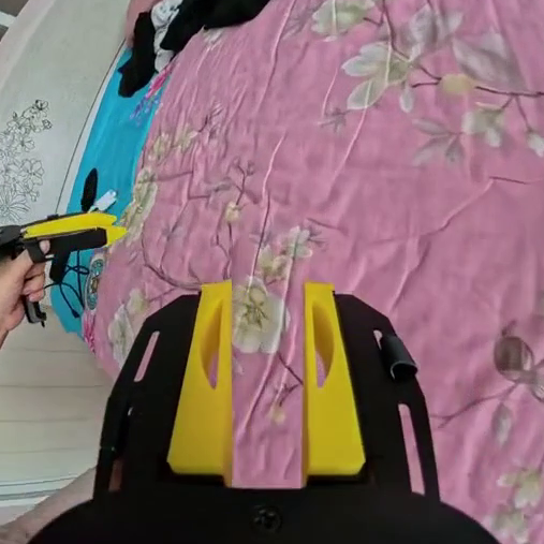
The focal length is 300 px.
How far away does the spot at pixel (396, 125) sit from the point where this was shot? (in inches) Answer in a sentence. The camera is separated from the spot at pixel (396, 125) by 10.6 in.
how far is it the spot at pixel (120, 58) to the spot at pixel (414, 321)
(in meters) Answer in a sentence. The segment joining the spot at pixel (120, 58) and the spot at pixel (414, 321) has a length of 1.345 m.
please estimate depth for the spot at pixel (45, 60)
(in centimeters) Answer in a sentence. In this image, the depth of the spot at pixel (45, 60) is roughly 72.9 cm.
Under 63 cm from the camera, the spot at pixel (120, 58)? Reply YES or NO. NO
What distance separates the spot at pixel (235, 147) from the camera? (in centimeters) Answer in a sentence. Seen from the camera, the spot at pixel (235, 147) lies at a depth of 40.3 cm.
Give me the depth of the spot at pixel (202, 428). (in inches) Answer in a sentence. In camera coordinates, the spot at pixel (202, 428) has a depth of 2.5 in.
